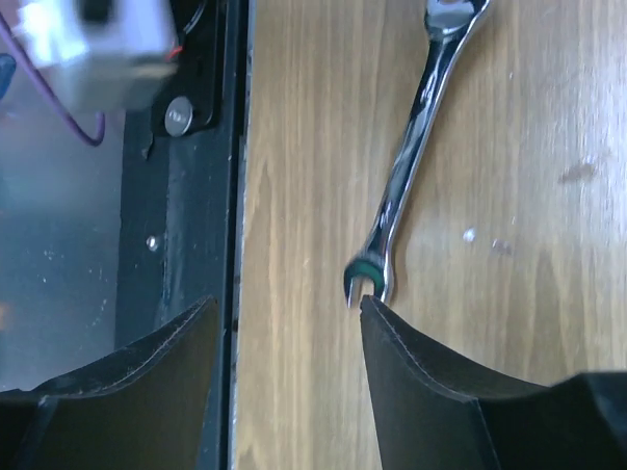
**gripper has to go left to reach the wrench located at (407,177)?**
No.

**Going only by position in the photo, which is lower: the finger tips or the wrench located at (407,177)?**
The finger tips.

